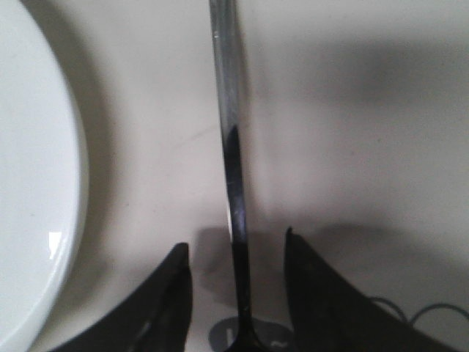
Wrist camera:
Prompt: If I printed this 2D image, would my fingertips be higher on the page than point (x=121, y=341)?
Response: Yes.

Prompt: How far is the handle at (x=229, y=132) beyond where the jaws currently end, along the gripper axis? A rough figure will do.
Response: 3cm.

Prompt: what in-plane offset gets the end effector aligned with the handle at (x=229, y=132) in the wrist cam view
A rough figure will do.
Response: 0cm left, then 4cm up.

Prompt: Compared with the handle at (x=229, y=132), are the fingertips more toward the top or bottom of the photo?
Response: Bottom.

